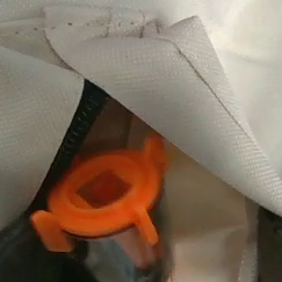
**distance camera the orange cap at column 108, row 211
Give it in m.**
It's roughly 0.119 metres from the lens.

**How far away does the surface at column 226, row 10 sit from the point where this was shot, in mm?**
Close to 183 millimetres.

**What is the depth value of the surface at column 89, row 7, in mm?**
Somewhere near 135 millimetres.

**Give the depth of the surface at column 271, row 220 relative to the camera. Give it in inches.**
Estimated at 5.0 inches.

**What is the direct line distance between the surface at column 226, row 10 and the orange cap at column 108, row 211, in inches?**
It comes to 3.9 inches.

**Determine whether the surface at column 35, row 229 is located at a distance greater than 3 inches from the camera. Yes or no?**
yes

